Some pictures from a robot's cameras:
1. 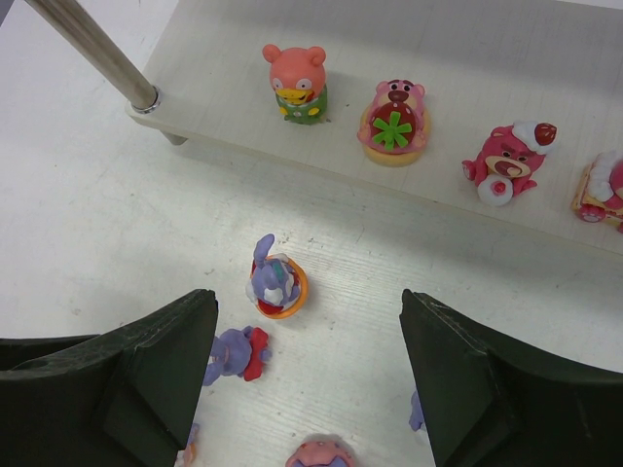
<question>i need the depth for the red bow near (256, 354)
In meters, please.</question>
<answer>0.316</answer>
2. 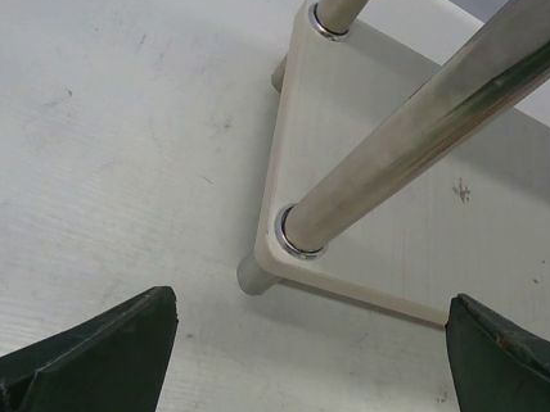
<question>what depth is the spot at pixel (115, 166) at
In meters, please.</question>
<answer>0.302</answer>
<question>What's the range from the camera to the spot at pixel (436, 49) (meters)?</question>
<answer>0.490</answer>
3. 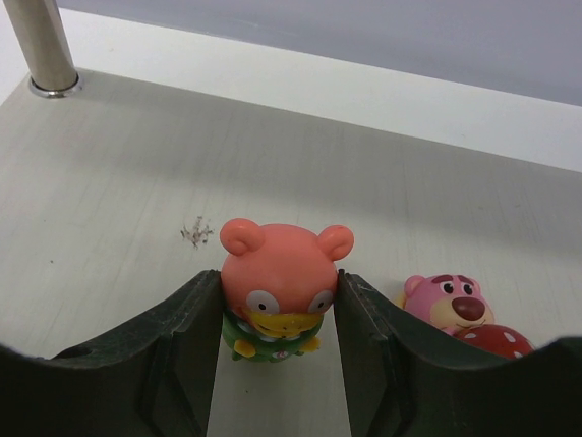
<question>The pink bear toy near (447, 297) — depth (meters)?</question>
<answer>0.160</answer>
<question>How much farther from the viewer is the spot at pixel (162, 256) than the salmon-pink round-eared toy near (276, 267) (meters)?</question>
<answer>0.064</answer>
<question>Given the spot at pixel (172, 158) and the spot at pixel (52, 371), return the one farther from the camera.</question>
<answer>spot at pixel (172, 158)</answer>
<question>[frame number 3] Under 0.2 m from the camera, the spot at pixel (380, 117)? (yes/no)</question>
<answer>no</answer>
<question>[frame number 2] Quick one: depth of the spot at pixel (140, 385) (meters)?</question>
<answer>0.124</answer>
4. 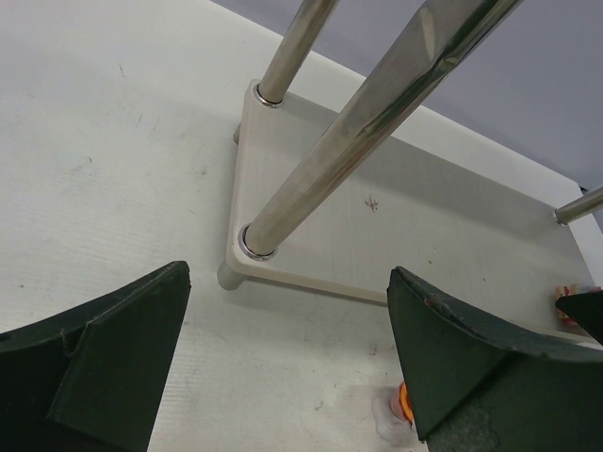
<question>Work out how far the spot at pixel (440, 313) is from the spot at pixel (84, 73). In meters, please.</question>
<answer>0.380</answer>
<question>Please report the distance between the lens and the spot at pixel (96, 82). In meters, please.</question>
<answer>0.342</answer>
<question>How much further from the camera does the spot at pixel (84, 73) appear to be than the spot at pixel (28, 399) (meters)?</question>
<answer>0.278</answer>
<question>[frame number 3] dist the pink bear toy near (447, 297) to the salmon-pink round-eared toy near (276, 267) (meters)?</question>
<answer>0.077</answer>
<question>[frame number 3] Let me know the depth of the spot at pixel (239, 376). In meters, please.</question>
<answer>0.163</answer>
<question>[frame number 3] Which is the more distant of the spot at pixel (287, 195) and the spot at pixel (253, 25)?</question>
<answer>spot at pixel (253, 25)</answer>
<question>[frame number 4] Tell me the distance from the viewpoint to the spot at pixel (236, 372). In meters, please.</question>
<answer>0.281</answer>
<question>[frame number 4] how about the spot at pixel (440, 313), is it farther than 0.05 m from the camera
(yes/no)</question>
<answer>yes</answer>
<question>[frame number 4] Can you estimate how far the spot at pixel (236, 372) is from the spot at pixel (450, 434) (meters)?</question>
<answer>0.221</answer>
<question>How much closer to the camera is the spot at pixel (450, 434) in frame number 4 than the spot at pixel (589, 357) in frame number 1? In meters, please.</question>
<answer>0.207</answer>
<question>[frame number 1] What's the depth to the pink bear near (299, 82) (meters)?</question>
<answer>0.263</answer>
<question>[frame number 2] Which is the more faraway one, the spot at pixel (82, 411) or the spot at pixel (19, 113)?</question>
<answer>spot at pixel (19, 113)</answer>
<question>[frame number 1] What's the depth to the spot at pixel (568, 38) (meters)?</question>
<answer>0.297</answer>
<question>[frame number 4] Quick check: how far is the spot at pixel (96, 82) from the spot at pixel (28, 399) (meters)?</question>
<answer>0.356</answer>
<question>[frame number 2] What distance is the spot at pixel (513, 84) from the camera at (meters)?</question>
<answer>0.139</answer>
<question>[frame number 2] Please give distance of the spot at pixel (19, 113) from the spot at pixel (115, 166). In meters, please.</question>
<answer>0.055</answer>
